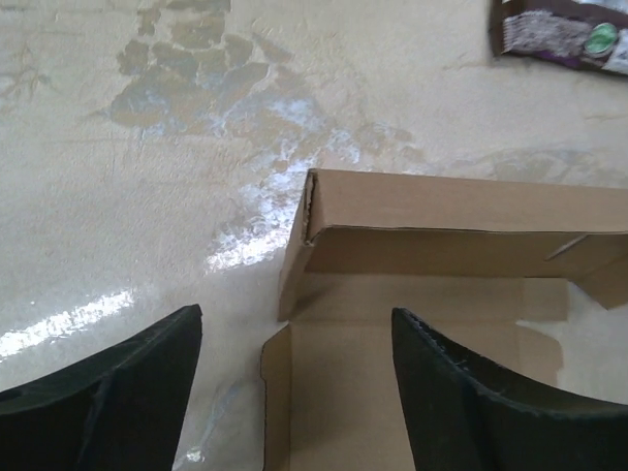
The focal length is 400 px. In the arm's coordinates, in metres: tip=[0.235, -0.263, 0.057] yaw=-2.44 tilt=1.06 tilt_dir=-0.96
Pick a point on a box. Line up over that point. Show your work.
Box: at (477, 255)
Where the gripper would land: (284, 322)
Error right in the picture ≈ 0.083 m
Error up in the picture ≈ 0.029 m
Picture right, in the arm's axes = (cos(yaw), sin(yaw)) = (cos(-2.44), sin(-2.44)) = (-0.764, -0.645)
Picture up, in the arm's axes = (-sin(yaw), cos(yaw)) = (0.645, -0.764)
Move = error right * picture right + error up * picture up = 0.083 * (-0.764, -0.645) + 0.029 * (0.645, -0.764) = (-0.045, -0.076) m
Goal = tip + move = (0.235, -0.263) + (-0.045, -0.076) = (0.190, -0.339) m
Length of the move = sqrt((-0.045)^2 + (-0.076)^2) = 0.088 m
Lined up to begin with (within 0.02 m)? 0.088 >= 0.02, so no
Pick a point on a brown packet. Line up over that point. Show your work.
Brown packet: at (569, 33)
Where the gripper would land: (284, 322)
Error right in the picture ≈ 0.160 m
Error up in the picture ≈ 0.165 m
Picture right, in the arm's axes = (cos(yaw), sin(yaw)) = (cos(-2.44), sin(-2.44)) = (-0.764, -0.645)
Picture up, in the arm's axes = (-sin(yaw), cos(yaw)) = (0.645, -0.764)
Move = error right * picture right + error up * picture up = 0.160 * (-0.764, -0.645) + 0.165 * (0.645, -0.764) = (-0.016, -0.229) m
Goal = tip + move = (0.235, -0.263) + (-0.016, -0.229) = (0.219, -0.492) m
Length of the move = sqrt((-0.016)^2 + (-0.229)^2) = 0.230 m
Lined up to begin with (within 0.02 m)? 0.230 >= 0.02, so no
